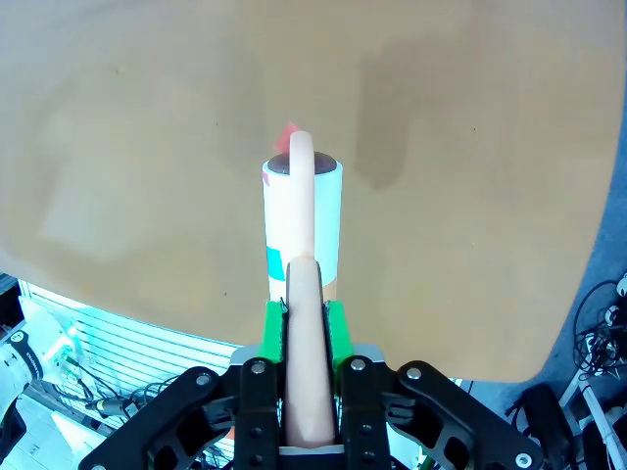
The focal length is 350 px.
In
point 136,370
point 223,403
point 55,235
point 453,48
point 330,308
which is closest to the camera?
point 223,403

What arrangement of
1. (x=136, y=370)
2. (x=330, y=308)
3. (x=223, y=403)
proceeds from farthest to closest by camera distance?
1. (x=136, y=370)
2. (x=330, y=308)
3. (x=223, y=403)

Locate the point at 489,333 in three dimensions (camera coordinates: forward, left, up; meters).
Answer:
(0.413, -0.228, -0.119)

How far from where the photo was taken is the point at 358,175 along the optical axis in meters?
0.376

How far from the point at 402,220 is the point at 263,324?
23.0 cm

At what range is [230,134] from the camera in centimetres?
38.4

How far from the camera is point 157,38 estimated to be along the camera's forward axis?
0.354m

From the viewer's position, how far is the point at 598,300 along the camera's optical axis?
3.854 feet

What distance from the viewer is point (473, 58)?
30.8 cm

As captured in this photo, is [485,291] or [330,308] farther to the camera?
[485,291]

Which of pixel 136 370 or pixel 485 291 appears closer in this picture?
pixel 485 291

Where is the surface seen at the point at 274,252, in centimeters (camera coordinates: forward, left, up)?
(20.3, 2.2, -0.6)

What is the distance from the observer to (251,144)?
0.384m

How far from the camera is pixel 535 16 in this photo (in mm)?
273

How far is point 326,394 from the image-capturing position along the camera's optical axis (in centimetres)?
10.7

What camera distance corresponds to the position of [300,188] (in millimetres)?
171

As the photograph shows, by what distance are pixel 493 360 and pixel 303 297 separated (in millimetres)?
397

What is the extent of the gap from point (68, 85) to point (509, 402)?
194.5 centimetres

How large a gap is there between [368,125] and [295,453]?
33.3cm

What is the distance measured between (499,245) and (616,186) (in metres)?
1.181

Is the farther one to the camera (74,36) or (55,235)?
(55,235)

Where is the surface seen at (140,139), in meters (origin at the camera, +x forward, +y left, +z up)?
(0.406, 0.222, 0.131)

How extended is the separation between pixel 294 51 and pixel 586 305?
154.8 cm
